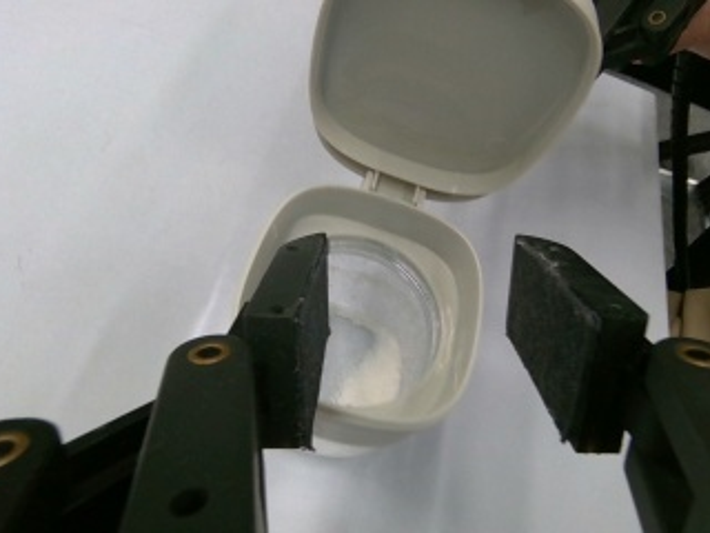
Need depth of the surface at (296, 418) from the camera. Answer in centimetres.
Its depth is about 8.1 cm.
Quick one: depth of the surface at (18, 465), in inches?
Maybe 2.2 in.
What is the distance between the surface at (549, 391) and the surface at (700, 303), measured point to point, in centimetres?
Looks like 34.9 cm.
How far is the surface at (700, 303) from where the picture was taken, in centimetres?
35.5 cm, roughly.
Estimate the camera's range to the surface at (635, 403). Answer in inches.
It's roughly 2.9 in from the lens.
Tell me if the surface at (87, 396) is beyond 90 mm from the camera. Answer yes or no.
yes
